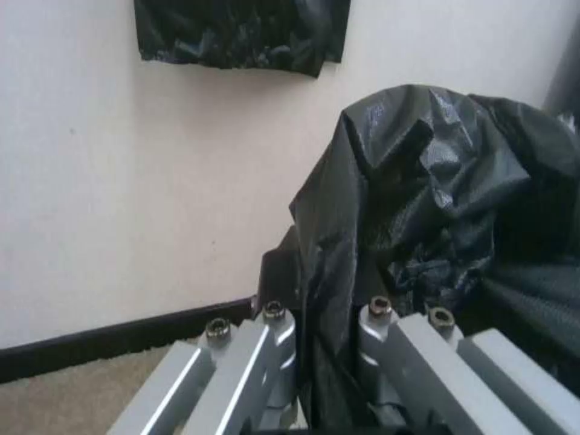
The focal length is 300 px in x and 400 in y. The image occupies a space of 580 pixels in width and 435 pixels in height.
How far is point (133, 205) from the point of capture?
0.477 m

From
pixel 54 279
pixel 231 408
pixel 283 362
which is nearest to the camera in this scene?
pixel 231 408

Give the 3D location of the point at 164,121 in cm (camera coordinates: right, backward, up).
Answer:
(-19.2, -44.6, 11.2)

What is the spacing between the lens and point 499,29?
1.974 feet

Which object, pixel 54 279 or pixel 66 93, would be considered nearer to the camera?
pixel 66 93

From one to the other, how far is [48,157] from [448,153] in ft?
1.633

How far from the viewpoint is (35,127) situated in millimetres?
391

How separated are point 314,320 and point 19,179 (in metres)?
0.494

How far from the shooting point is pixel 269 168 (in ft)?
1.771

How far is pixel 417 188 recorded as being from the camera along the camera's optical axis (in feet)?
0.422

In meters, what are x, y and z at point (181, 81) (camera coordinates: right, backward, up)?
(-0.161, -0.433, 0.154)

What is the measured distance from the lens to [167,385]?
0.254 feet

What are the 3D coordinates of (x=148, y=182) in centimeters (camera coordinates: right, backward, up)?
(-22.8, -47.2, 4.5)

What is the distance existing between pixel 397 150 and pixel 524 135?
6.3 centimetres

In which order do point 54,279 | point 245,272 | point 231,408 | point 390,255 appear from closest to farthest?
point 231,408, point 390,255, point 54,279, point 245,272

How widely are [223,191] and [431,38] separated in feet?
1.466

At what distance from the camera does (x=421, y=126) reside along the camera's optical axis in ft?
0.424

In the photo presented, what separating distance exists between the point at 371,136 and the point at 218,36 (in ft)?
0.966

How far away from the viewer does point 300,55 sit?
445mm

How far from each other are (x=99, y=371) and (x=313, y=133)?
1.679ft

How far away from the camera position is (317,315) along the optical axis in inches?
4.32

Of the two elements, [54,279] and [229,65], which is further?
[54,279]

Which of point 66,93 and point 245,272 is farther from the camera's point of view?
point 245,272
